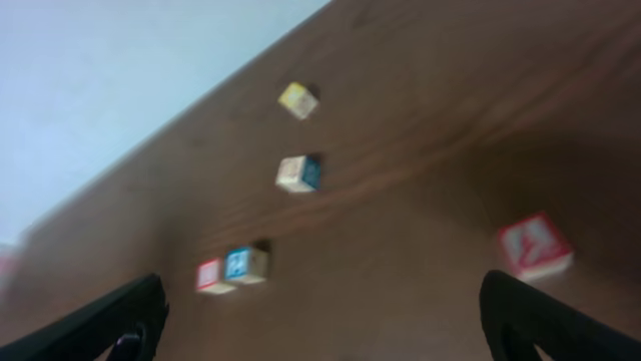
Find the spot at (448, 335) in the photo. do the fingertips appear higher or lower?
Higher
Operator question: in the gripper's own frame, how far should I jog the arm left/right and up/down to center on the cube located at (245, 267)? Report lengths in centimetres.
Left: 7.3 centimeters, down: 14.5 centimeters
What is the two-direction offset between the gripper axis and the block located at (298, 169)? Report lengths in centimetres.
Left: 2.1 centimeters, down: 6.0 centimeters
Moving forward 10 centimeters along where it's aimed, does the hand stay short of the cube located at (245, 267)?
Yes
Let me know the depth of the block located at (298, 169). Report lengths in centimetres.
33.8 centimeters
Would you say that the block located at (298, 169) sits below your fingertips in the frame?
No
